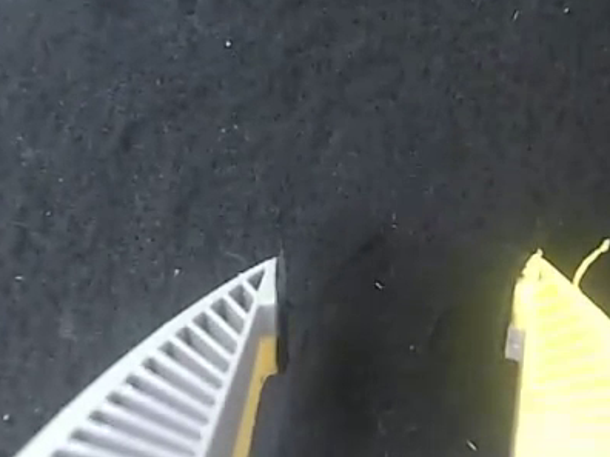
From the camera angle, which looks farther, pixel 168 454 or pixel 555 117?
pixel 555 117

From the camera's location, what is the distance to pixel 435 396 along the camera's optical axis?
0.457ft

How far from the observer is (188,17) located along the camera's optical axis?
0.498 ft

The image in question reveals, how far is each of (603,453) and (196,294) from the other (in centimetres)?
8.7

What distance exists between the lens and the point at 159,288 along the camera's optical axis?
0.479 ft

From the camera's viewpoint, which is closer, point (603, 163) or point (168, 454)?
point (168, 454)

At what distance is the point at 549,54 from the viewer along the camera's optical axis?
0.14 m

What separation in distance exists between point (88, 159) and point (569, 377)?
10.5 centimetres

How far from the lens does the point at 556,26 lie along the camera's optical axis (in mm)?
145

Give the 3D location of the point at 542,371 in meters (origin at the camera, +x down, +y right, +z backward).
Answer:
(0.019, 0.032, -0.094)

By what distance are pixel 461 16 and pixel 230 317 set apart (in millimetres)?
82

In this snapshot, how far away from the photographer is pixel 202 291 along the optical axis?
0.14 meters

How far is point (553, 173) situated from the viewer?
142 millimetres

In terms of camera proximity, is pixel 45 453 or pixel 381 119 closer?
pixel 45 453

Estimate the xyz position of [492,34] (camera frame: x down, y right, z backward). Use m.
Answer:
(-0.042, 0.040, -0.146)

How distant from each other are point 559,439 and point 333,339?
0.06m

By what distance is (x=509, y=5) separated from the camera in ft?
0.48

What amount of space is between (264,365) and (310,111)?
5.9cm

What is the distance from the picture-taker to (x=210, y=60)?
15.0cm

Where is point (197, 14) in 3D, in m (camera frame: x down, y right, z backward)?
(-0.046, -0.023, -0.152)

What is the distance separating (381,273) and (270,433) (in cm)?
3.8
